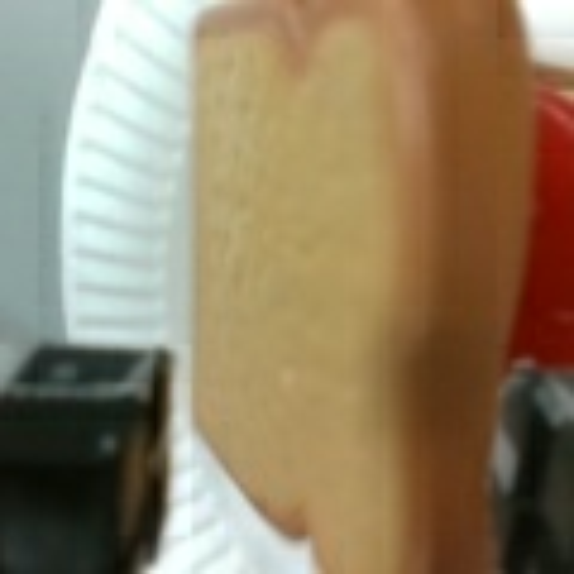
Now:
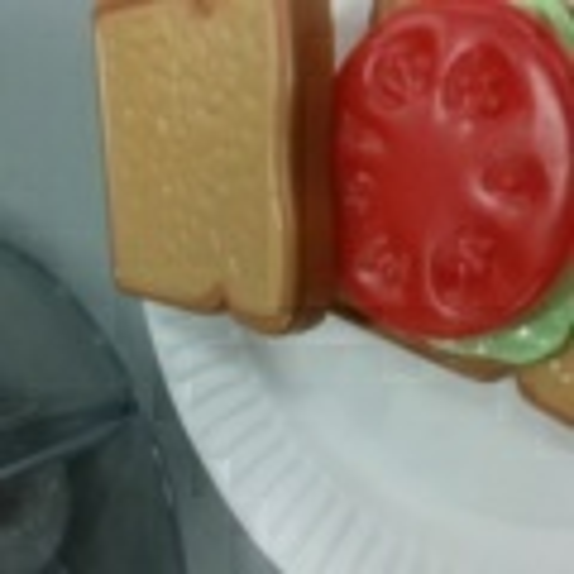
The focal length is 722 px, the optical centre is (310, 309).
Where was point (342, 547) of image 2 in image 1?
out of view
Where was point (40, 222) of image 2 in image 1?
out of view
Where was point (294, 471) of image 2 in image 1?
out of view
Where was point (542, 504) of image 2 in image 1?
out of view
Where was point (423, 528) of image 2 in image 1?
out of view
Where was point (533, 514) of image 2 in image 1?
out of view
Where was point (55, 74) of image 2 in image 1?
out of view
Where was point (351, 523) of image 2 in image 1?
out of view
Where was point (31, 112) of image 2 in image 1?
out of view
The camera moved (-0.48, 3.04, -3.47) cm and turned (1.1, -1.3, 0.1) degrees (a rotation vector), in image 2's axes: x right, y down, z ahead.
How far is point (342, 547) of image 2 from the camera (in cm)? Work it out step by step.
Match in image 1: out of view, so can't triangulate
Estimated depth ≈ 20.2 cm
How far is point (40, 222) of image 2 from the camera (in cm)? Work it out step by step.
Match in image 1: out of view, so can't triangulate
Estimated depth ≈ 28.9 cm
